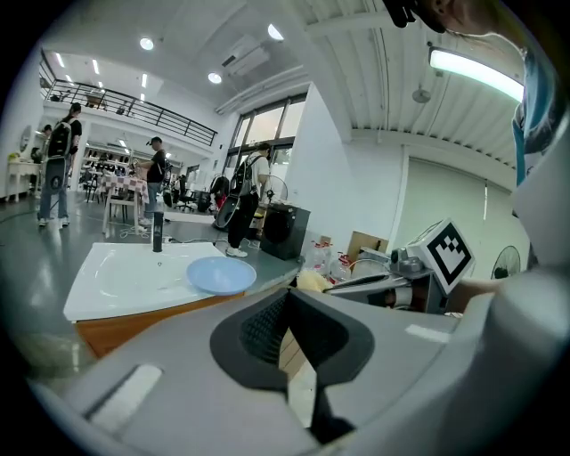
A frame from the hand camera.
In the real scene, pixel (346, 179) and pixel (335, 174) are separated by 25cm, point to point.
In the real scene, pixel (182, 123) and pixel (359, 160) are separated by 613cm, point to point.
In the real scene, pixel (192, 150) and pixel (328, 119) are separated by 505cm, point to point.
The estimated depth of pixel (328, 119) from the camera is 239cm.
Measured from the camera, the closer of pixel (346, 179) and pixel (192, 150) is pixel (346, 179).
Between pixel (370, 254) and pixel (359, 160), the one closer to the camera is pixel (370, 254).
Pixel (182, 123) is farther from the camera than pixel (335, 174) by 128cm.
